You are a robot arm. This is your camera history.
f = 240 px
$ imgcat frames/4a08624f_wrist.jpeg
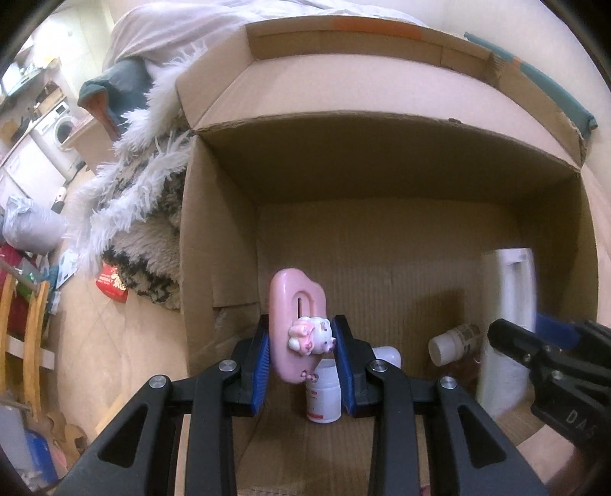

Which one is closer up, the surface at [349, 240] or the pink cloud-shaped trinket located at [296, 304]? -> The pink cloud-shaped trinket located at [296, 304], by the look of it.
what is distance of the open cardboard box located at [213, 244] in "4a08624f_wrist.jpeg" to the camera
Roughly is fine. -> Close to 11 centimetres.
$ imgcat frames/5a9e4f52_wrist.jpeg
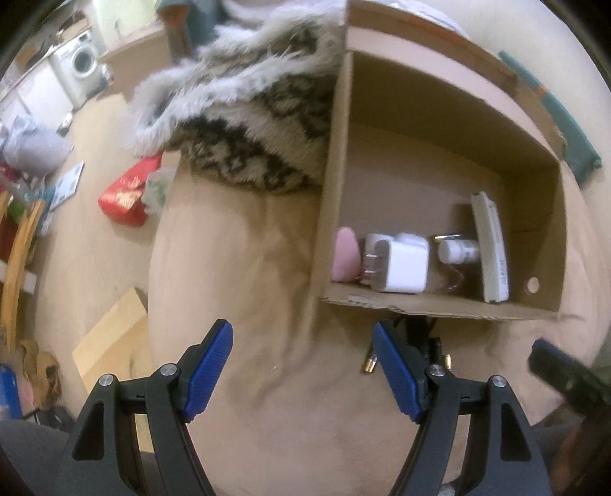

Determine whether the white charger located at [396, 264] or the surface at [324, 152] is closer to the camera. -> The white charger located at [396, 264] is nearer the lens.
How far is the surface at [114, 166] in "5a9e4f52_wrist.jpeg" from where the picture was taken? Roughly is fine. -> Depth: 82 centimetres.
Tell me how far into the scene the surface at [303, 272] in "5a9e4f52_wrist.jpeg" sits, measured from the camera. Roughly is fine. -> It's 21 centimetres away.
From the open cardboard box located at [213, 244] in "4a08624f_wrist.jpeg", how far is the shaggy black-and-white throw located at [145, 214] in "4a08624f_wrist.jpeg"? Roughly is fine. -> It comes to 10 centimetres.
